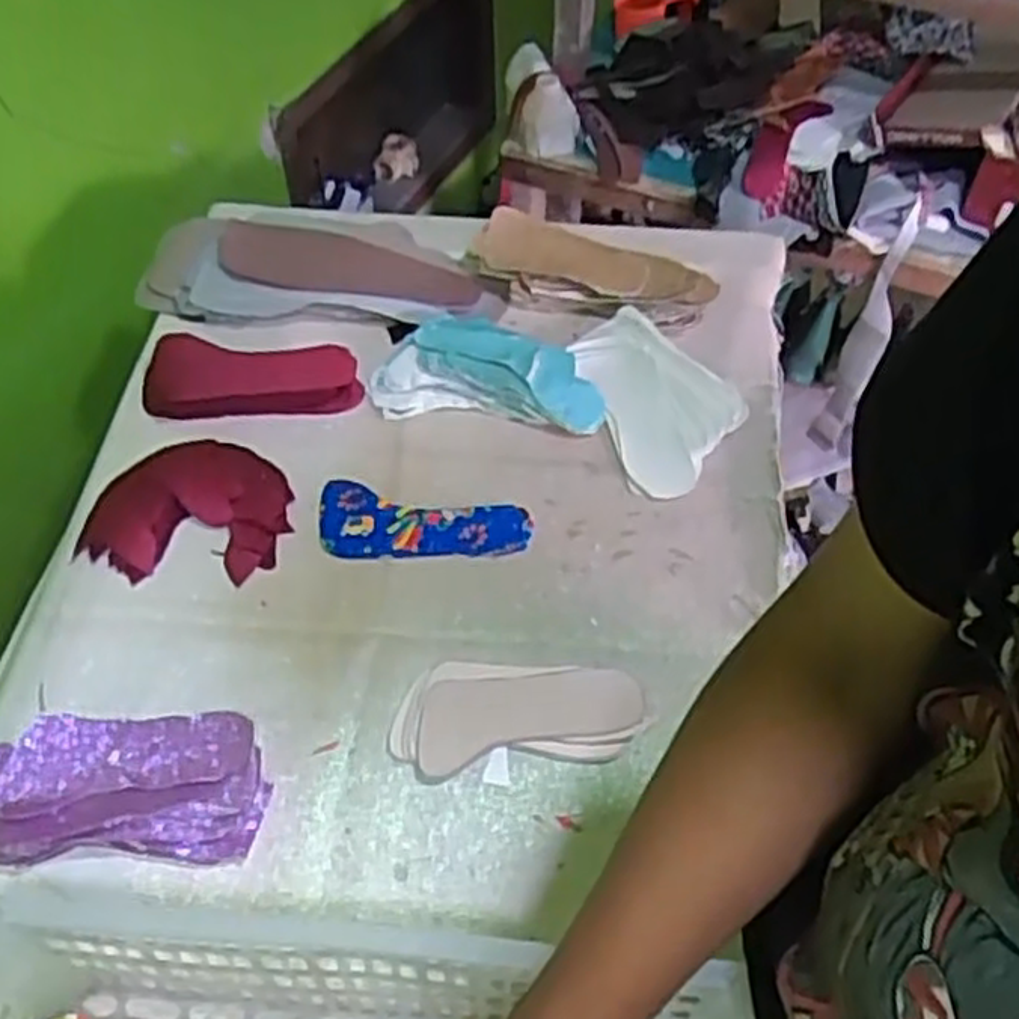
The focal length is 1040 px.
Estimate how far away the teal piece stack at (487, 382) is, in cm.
96.3
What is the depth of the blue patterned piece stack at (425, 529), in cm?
87.8
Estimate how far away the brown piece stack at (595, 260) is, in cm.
102.4
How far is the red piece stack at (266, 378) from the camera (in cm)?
95.5
